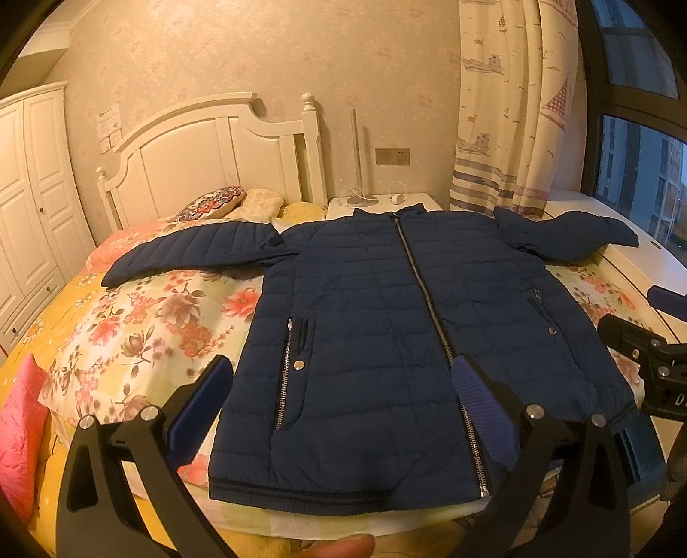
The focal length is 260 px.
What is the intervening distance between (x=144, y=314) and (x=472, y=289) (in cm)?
51.8

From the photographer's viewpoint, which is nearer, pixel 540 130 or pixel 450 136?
pixel 540 130

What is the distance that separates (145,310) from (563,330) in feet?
2.106

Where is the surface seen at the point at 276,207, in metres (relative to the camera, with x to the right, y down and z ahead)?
(-0.294, -0.342, 1.130)

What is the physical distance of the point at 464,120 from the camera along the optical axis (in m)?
0.846

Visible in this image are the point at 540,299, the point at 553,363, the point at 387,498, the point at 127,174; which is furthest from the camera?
the point at 127,174

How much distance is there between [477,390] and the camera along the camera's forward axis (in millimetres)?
85

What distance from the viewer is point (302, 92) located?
1002mm

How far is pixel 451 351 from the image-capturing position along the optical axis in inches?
10.86

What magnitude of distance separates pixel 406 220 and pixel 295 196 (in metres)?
0.829

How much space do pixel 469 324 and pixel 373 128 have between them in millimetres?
1119

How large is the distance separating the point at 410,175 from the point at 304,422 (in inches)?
49.80

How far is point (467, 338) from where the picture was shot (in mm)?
290

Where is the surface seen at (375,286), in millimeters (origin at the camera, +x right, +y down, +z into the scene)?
(50, 4, 396)

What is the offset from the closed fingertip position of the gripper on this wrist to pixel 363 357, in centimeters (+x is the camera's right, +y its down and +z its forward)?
(2.4, 4.7, 15.8)

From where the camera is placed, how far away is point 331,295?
1.270ft

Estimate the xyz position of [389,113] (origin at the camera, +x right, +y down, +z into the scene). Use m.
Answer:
(0.221, -0.801, 1.055)

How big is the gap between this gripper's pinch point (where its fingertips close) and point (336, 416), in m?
0.138

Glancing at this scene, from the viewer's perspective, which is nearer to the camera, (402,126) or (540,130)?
(540,130)

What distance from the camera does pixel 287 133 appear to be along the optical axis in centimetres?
108.2

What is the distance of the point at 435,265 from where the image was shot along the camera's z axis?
427 millimetres

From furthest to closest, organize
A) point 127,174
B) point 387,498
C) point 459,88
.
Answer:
point 127,174 → point 459,88 → point 387,498

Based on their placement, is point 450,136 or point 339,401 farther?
point 450,136

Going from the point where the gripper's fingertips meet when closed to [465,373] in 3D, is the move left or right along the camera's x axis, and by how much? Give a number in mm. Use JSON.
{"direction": "right", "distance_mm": 51}

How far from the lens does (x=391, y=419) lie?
8.73 inches

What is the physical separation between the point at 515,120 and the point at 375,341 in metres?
0.848

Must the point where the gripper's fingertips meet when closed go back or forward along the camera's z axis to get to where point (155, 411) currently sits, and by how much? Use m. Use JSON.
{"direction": "back", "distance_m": 0.067}
